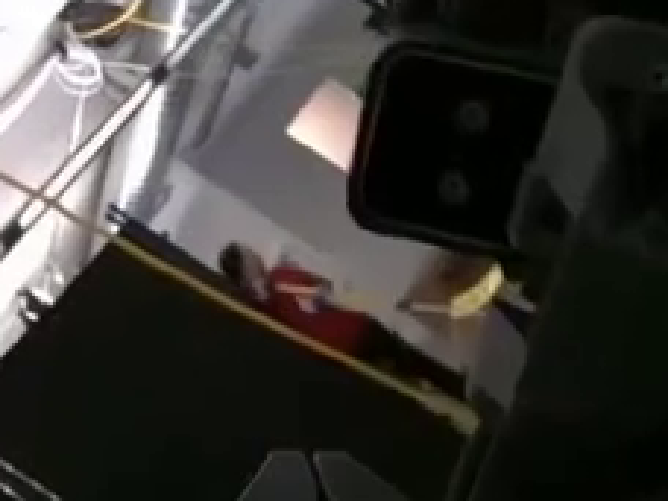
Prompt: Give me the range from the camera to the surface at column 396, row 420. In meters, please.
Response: Around 2.561m.

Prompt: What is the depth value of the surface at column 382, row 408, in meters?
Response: It's roughly 2.566m from the lens.

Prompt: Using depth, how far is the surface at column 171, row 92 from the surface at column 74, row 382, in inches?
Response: My estimate is 118.0in.

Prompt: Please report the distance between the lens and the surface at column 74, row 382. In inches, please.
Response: 89.3in.

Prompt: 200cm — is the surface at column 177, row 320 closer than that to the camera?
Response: no

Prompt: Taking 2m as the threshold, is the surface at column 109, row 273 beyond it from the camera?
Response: yes

